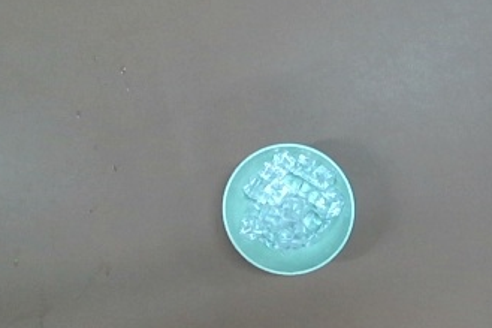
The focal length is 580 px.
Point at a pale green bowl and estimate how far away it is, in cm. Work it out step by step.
Location: (298, 261)
Endpoints: (223, 209), (353, 209)
Span in the image = 353 - 223 = 130 px
Actual span: about 13.4 cm
Depth = focal length * actual span / span in the image = 580 * 13.4 / 130 = 59.8 cm
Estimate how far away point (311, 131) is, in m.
0.626
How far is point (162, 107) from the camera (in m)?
0.624
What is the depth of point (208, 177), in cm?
63.5
